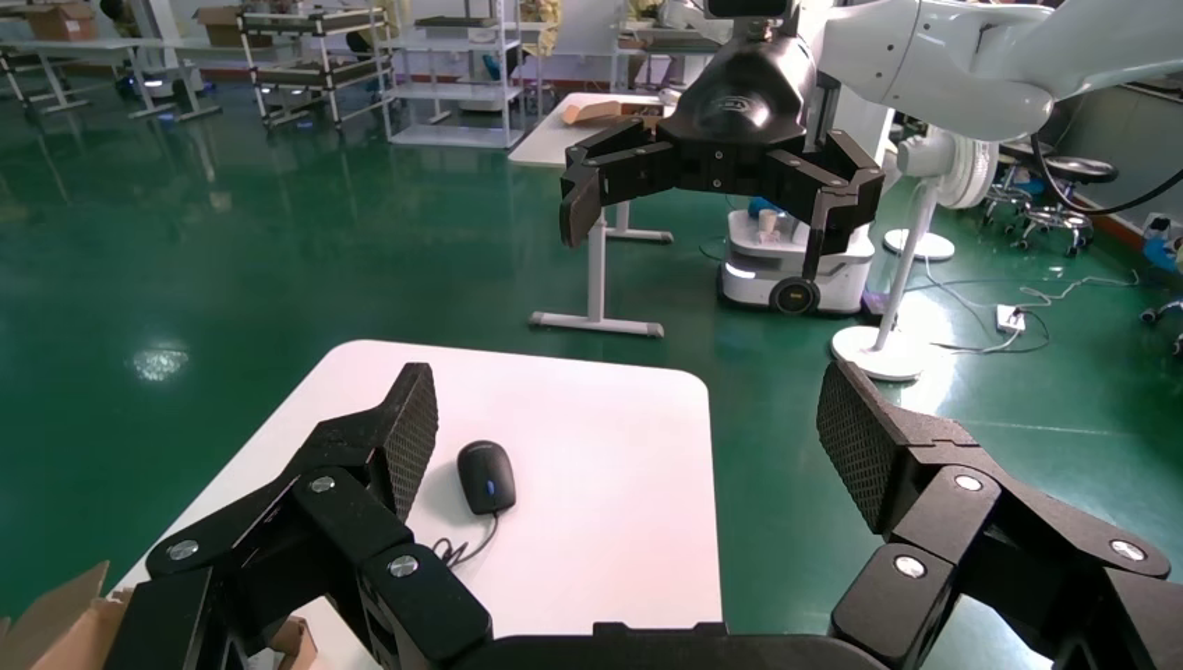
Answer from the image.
> Give an estimate of the overall length of the black mouse at 481,461. Reply in plain English.
Estimated 0.081 metres.
> What does the black mouse at 481,461 measure across? Reply in plain English.
Around 0.055 metres, I'd say.
> Need depth of the black mouse at 481,461 from the camera. Reply in plain English.
About 0.662 metres from the camera.
